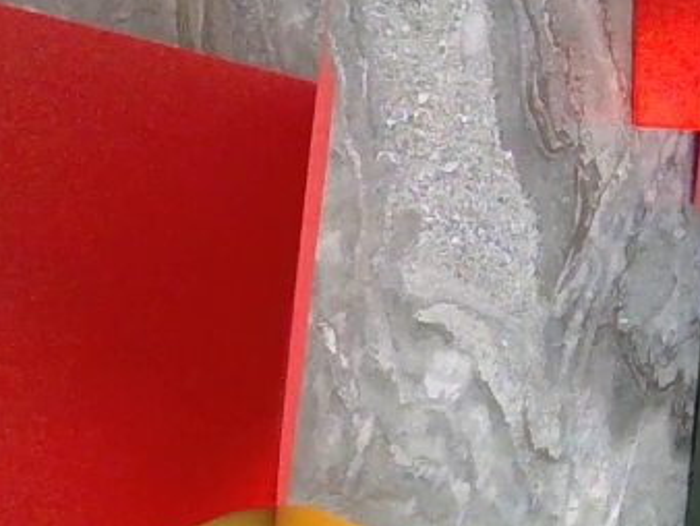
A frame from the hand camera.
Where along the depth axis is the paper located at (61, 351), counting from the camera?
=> 101 mm
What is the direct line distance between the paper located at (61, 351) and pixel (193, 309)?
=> 19 mm
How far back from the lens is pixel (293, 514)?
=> 87 mm
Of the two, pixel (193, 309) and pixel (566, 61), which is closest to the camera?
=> pixel (193, 309)
